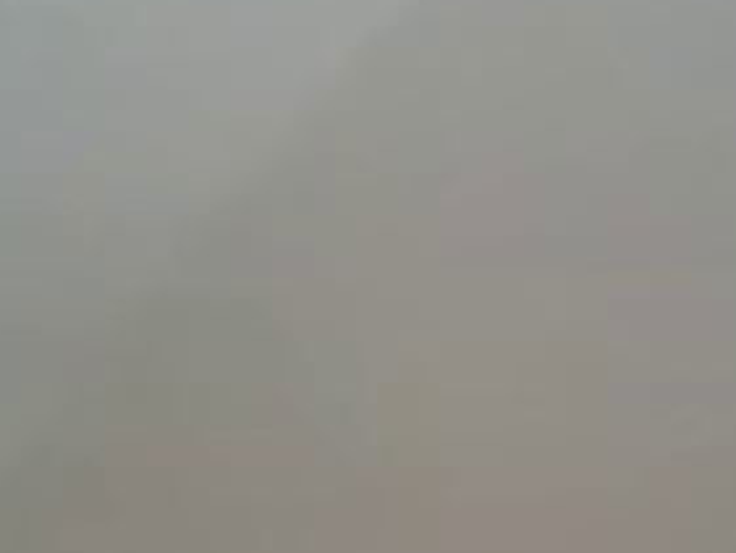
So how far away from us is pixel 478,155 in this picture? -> Pixel 478,155 has a depth from the camera of 14.8 in.
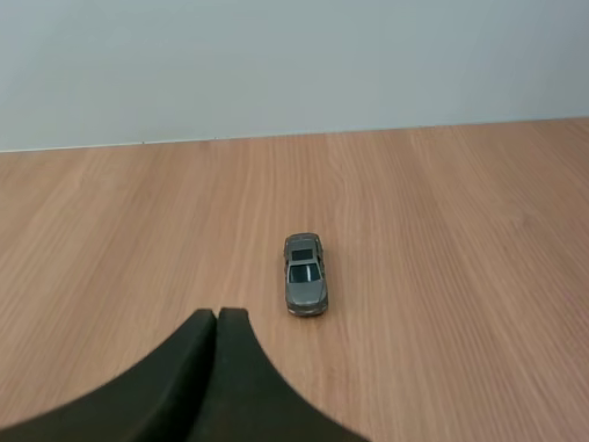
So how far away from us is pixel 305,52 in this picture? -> Pixel 305,52 has a depth from the camera of 16.9 in.
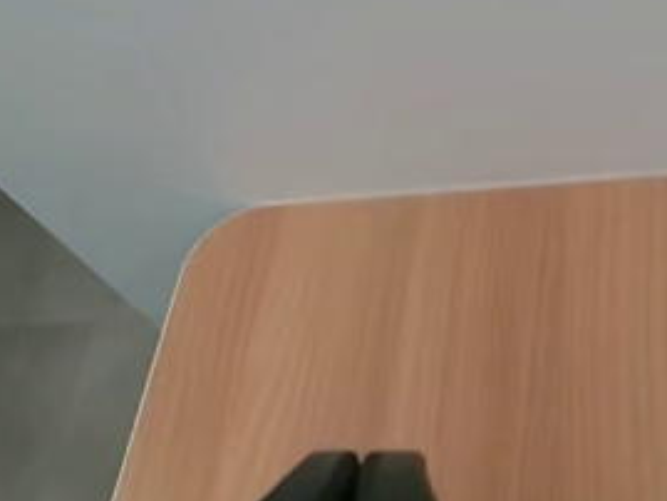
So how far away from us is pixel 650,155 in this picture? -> Pixel 650,155 has a depth from the camera of 18.9 in.
